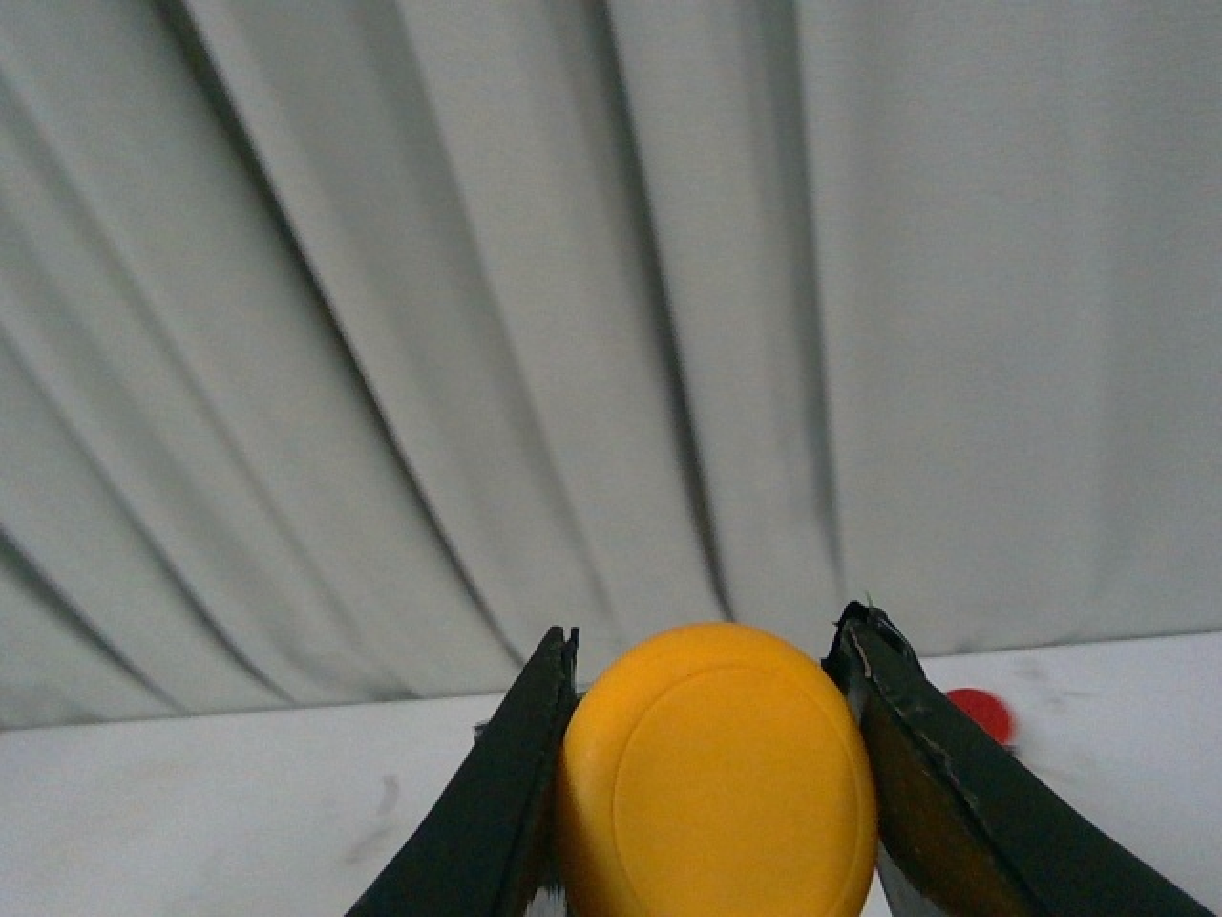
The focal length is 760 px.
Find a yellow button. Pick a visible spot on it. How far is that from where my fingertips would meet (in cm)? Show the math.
Where the fingertips would meet: pixel (672, 638), depth ≈ 10.0 cm
Yellow button: pixel (715, 791), depth ≈ 7.5 cm
Forward = object depth − fingertip depth = 7.5 − 10.0 = -2.5 cm
Right of the fingertips ≈ 0.2 cm
Down from the fingertips ≈ 1.0 cm
Distance = √(forward² + right² + down²) = √((-2.5)² + 0.2² + 1.0²) = 2.7 cm
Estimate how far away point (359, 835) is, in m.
0.509
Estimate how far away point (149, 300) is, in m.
0.408
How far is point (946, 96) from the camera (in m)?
0.300
